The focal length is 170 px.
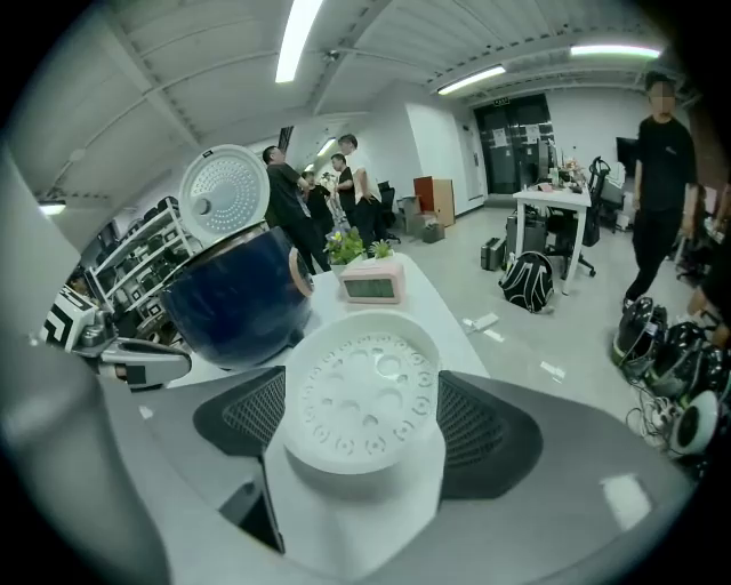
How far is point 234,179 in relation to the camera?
34.5cm

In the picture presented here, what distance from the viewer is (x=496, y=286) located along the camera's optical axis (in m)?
1.322

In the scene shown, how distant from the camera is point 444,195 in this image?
2.767 meters

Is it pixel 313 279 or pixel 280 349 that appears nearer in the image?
pixel 280 349

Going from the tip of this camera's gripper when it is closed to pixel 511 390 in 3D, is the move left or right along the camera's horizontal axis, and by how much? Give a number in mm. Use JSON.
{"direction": "right", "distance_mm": 65}

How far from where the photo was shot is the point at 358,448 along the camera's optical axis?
14.1 centimetres

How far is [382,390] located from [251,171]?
0.545 metres

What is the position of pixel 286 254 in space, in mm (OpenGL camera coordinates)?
(-134, 59, -286)

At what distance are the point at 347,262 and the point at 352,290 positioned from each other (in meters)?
0.094

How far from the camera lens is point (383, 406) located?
0.178m

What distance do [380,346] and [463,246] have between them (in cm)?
245.1

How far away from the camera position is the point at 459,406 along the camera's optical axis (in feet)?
0.202

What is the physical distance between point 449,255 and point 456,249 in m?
0.198

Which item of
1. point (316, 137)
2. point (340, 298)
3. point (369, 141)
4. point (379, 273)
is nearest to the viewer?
point (379, 273)

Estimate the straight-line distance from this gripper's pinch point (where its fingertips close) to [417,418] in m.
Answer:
0.118

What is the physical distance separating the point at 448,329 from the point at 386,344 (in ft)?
0.325

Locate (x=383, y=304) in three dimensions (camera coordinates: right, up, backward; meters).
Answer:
(0.043, -0.035, -0.355)

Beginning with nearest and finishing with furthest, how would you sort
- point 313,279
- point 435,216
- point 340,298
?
1. point 340,298
2. point 313,279
3. point 435,216

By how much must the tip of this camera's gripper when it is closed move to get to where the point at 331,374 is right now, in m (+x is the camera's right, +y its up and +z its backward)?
(-0.038, -0.074, -0.129)

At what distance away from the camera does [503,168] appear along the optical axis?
2.986m

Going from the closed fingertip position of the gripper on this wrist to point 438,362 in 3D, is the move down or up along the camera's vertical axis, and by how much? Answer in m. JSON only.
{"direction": "down", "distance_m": 0.034}

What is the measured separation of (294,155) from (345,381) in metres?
6.147

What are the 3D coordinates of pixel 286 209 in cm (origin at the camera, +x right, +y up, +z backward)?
(-79.2, 81.1, -162.5)

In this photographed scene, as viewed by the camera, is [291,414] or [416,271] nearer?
[291,414]

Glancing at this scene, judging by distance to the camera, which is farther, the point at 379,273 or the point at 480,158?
the point at 480,158

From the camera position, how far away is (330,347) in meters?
0.276

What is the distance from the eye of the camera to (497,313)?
108.3 cm
